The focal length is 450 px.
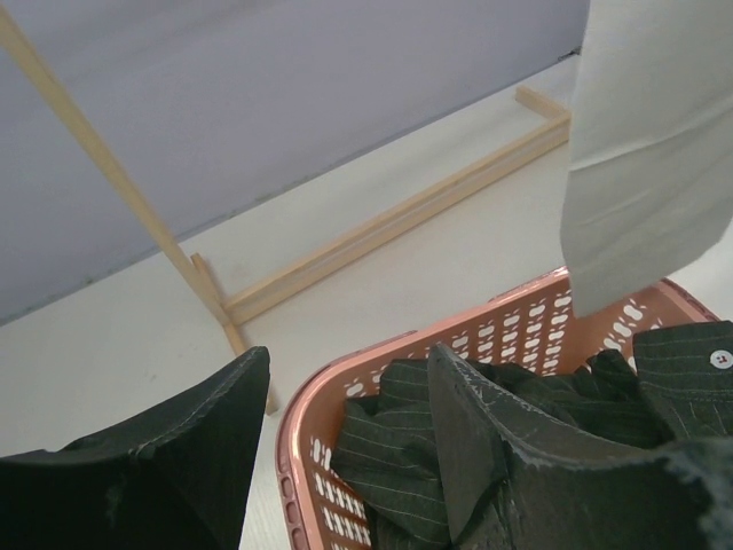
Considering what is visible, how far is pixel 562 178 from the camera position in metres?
0.633

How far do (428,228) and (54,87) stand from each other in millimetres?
432

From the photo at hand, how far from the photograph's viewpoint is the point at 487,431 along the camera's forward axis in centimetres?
7.8

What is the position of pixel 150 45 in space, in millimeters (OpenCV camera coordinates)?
(-272, -286, 540)

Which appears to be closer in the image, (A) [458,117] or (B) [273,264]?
(B) [273,264]

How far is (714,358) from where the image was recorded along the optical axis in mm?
273

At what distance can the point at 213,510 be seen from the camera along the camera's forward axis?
0.092 metres

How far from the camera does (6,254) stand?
0.610 m

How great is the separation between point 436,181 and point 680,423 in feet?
1.598

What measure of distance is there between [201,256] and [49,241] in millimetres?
209

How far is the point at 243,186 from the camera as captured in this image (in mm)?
714

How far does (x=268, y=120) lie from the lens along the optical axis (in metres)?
0.667

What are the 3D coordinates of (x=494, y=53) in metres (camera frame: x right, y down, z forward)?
(0.215, -0.397, 0.777)

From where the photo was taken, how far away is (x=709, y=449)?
0.107 feet

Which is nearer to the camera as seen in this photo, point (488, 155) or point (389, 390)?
point (389, 390)

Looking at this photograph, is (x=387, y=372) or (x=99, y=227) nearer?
(x=387, y=372)

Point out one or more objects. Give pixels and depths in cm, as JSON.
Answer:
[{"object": "black shirt", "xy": [389, 458], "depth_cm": 28.6}]

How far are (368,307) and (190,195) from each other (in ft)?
1.138
